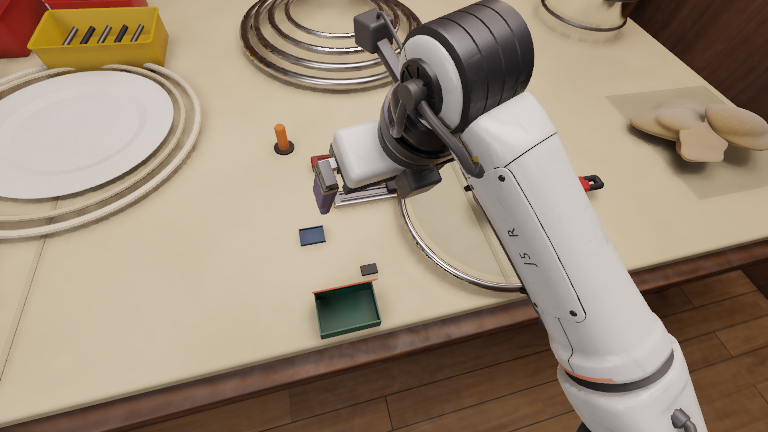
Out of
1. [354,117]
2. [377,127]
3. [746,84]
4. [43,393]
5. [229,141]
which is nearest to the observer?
[377,127]

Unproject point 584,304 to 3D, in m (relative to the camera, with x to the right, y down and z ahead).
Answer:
(0.112, 0.049, 0.184)

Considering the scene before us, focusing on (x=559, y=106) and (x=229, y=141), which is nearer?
(x=229, y=141)

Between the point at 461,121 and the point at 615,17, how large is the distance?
68.33 inches

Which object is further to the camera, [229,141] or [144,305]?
[229,141]

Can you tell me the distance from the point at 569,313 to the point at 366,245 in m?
0.664

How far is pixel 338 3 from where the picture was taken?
58.93 inches

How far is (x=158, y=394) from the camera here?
26.35 inches

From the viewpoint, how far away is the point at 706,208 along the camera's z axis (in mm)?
1004

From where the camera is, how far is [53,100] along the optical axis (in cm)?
101.0

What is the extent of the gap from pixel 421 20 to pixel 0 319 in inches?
65.06

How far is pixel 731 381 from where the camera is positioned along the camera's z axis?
148.5cm

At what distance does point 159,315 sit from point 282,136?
0.531m

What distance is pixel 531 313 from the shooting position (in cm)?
82.9

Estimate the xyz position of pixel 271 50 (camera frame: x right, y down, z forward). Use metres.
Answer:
(-0.392, -0.577, 1.151)

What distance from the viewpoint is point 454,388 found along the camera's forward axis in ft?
4.510

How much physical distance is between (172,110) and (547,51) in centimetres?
146.7

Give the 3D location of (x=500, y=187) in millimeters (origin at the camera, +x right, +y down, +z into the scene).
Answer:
(66, -16, 186)

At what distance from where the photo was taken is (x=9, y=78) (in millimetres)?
1022

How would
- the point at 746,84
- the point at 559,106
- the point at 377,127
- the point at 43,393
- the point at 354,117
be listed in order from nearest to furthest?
the point at 377,127 → the point at 43,393 → the point at 354,117 → the point at 559,106 → the point at 746,84

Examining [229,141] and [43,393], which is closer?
[43,393]

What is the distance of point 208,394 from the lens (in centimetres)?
67.7

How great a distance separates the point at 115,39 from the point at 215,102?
0.427 metres
